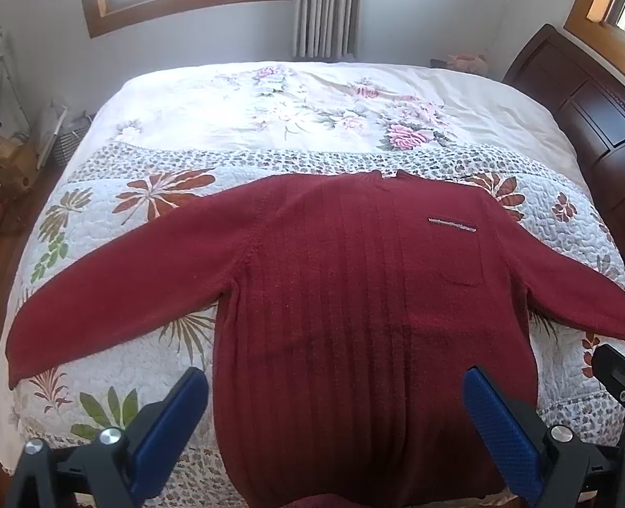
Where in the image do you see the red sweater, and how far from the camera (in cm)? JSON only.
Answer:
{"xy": [366, 288], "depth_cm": 38.9}

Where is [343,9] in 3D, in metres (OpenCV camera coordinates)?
(0.141, -1.378, 1.386)

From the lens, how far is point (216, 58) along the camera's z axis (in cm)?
168.5

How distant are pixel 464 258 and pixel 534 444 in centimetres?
40.4

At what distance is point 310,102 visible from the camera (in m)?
1.056

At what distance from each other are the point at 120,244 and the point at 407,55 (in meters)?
2.014

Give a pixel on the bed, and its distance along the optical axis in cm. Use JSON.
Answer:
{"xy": [266, 119], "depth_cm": 98.4}

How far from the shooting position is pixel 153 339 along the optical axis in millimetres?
379

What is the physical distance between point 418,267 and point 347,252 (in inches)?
3.90

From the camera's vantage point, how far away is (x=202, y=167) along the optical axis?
0.567 metres

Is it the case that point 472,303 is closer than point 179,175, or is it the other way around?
point 472,303

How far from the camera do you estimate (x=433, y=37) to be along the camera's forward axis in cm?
157.4

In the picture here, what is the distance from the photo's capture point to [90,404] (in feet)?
1.046

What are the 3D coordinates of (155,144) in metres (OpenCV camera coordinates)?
(-0.532, -0.376, 0.940)

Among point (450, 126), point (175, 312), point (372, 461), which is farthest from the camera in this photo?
point (450, 126)

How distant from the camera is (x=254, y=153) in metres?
0.626

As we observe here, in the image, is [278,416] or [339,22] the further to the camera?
[339,22]

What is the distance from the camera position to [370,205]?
0.467 metres

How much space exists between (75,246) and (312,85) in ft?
3.344
